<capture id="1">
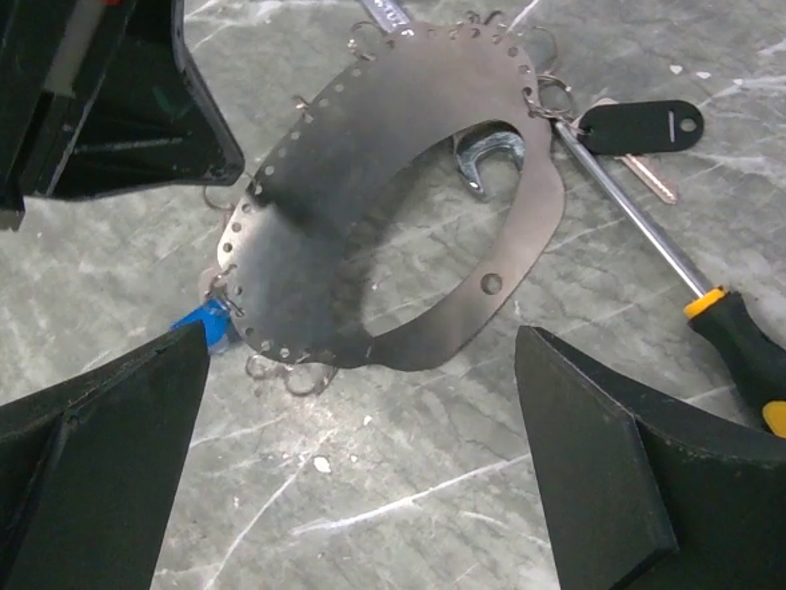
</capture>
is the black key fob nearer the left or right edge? right
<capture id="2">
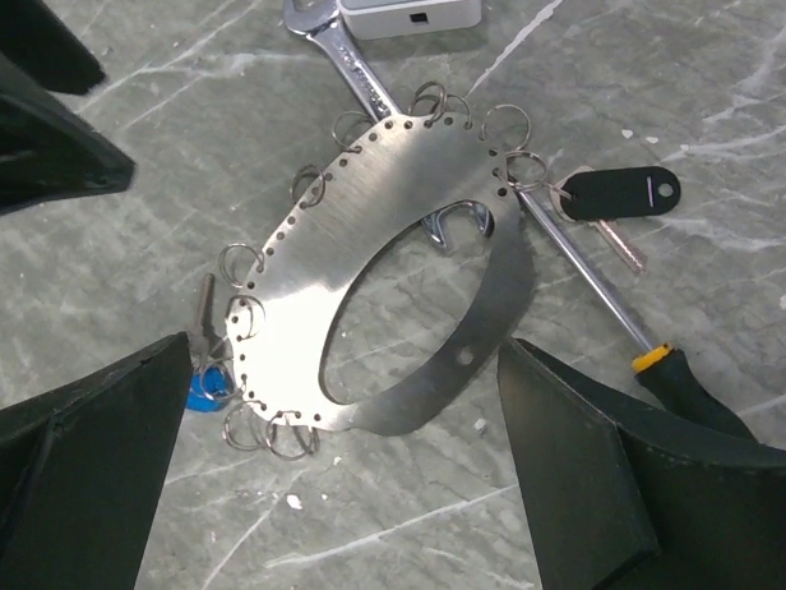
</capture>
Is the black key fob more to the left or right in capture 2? right
